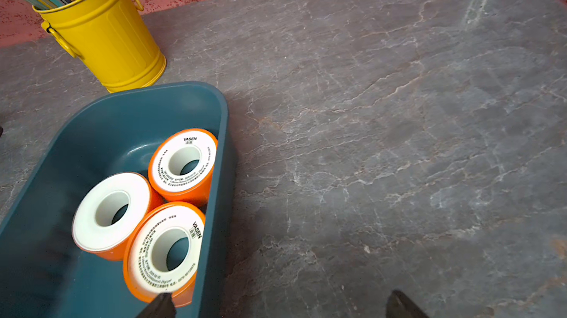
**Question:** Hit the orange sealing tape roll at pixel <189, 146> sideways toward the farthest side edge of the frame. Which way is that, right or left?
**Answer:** right

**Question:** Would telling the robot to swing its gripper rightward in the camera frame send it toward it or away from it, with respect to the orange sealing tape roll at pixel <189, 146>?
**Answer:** away from it

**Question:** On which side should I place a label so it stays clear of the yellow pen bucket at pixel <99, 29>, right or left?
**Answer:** right

